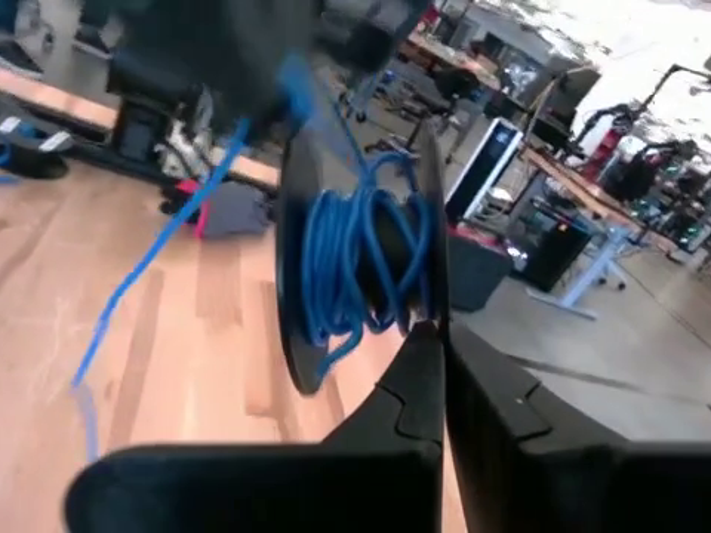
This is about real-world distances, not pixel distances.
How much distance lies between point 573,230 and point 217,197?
299.9cm

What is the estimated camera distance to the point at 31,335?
346 mm

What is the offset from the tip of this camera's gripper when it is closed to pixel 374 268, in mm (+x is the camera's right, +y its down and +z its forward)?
(-14, -17, 12)

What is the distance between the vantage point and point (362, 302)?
0.119 meters

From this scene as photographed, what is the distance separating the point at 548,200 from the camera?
3365 mm

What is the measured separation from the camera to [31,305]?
36.7 cm

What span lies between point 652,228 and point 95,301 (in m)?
3.338

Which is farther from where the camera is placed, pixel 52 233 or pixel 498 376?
pixel 52 233

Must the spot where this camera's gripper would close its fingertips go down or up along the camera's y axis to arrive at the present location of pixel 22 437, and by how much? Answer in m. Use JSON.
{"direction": "down", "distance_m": 0.082}

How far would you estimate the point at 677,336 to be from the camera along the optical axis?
377.1 centimetres

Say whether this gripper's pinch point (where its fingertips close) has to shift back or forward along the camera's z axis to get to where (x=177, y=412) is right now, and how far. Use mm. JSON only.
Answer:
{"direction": "forward", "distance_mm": 238}

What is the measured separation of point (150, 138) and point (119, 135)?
34mm

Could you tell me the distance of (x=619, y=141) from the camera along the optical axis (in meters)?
3.327

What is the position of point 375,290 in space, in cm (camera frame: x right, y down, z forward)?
(0.5, 0.6, 12.4)

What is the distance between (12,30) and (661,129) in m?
4.102

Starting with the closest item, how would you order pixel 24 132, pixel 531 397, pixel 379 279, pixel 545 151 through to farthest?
1. pixel 531 397
2. pixel 379 279
3. pixel 24 132
4. pixel 545 151

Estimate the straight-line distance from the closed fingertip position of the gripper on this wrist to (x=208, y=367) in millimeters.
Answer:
322

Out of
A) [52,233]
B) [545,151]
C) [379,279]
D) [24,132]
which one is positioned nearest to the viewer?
[379,279]

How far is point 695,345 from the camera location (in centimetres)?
377.1

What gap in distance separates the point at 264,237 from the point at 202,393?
0.268m

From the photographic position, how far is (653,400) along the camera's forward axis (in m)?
2.641

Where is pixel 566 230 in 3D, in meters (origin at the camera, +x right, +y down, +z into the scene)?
(1.413, -0.243, 3.067)

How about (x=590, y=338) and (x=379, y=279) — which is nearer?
(x=379, y=279)

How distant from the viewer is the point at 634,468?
1.30 inches

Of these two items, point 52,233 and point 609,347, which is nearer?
point 52,233

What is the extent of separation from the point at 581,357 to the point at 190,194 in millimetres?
2694

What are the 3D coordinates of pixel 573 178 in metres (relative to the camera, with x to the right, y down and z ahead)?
(1.502, -0.605, 3.139)
